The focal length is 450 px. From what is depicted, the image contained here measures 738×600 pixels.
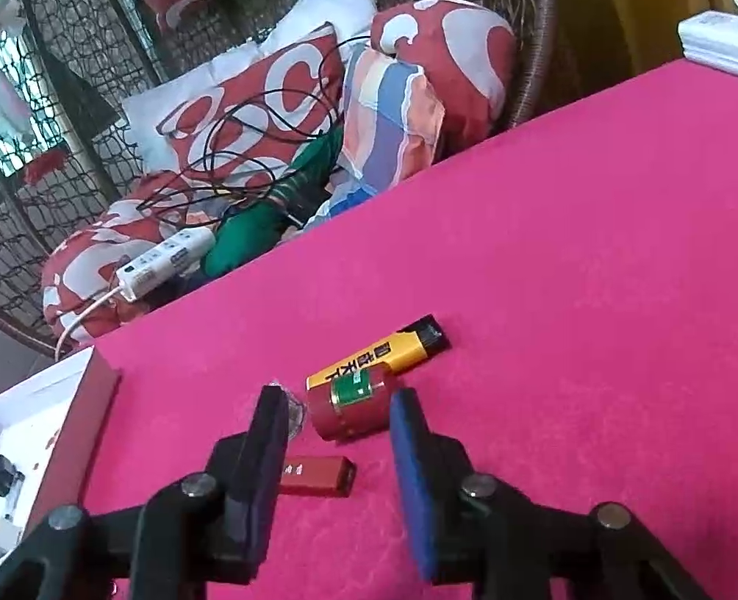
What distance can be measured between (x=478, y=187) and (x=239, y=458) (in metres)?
0.29

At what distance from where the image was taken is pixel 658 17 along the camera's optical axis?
365 millimetres

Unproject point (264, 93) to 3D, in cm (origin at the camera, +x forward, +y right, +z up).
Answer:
(72.3, -18.0, 36.5)

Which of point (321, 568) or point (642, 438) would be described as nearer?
point (642, 438)

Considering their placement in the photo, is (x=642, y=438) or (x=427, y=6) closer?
(x=642, y=438)

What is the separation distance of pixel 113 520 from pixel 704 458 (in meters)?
0.18

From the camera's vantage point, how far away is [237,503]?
0.252ft

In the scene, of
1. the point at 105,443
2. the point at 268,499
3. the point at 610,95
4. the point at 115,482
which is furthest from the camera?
the point at 610,95

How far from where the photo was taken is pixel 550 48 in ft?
1.14

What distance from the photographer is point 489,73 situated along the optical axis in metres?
0.35

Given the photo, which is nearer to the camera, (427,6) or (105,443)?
(105,443)

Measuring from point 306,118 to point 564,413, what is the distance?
0.67 meters

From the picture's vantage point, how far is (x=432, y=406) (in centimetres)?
20.9

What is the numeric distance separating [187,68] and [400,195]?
766mm

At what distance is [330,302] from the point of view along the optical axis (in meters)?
0.31

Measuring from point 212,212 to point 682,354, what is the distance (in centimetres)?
65.8

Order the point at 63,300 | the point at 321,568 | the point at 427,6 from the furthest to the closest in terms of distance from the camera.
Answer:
the point at 63,300
the point at 427,6
the point at 321,568

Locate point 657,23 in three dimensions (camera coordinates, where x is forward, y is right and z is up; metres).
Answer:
(0.374, 0.346, 0.315)

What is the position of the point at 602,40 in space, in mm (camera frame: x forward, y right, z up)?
(494, 335, 356)

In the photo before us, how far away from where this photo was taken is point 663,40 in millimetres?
384

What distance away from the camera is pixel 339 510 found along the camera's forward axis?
18.8 cm

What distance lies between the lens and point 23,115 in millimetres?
512

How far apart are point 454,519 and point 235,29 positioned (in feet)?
3.37
